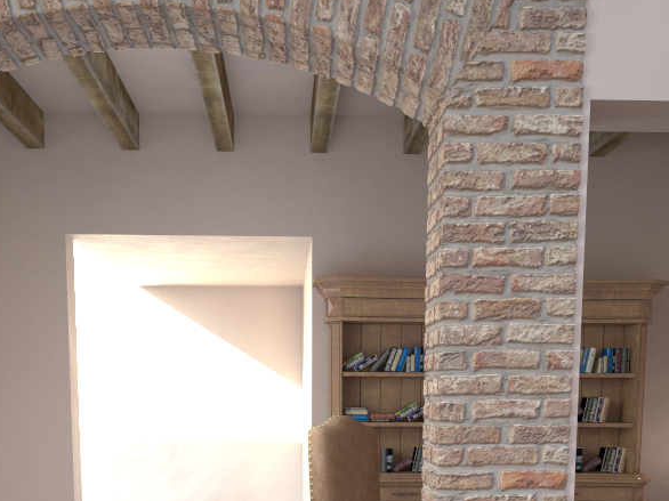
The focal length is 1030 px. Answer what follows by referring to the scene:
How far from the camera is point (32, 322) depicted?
20.2 feet

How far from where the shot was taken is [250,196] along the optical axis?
6.30m

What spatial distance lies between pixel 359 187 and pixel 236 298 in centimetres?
306

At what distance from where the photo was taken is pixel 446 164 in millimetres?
3395

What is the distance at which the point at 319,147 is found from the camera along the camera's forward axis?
6.23 meters

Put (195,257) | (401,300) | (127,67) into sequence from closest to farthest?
(127,67) → (401,300) → (195,257)

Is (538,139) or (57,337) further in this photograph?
(57,337)

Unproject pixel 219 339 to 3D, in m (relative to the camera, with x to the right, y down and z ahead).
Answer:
(-0.99, 0.75, 9.10)

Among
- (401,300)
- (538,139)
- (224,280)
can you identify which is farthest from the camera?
(224,280)

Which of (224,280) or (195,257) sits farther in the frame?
(224,280)

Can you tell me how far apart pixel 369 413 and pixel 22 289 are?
213 centimetres

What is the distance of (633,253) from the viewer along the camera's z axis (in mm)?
6370

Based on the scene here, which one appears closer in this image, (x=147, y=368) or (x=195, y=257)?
(x=195, y=257)

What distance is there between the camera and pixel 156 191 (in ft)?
20.6

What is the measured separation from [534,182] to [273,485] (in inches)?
240

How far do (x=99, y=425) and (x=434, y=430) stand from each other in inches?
241

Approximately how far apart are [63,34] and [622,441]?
13.2 feet

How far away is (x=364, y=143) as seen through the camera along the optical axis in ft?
20.9

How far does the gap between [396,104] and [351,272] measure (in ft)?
8.41

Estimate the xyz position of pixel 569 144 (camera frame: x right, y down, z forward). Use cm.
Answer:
(72, -31, 342)

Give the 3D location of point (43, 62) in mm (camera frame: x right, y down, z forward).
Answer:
(-1389, -858, 5407)

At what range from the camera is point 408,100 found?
144 inches

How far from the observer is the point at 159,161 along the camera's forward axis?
20.7 feet
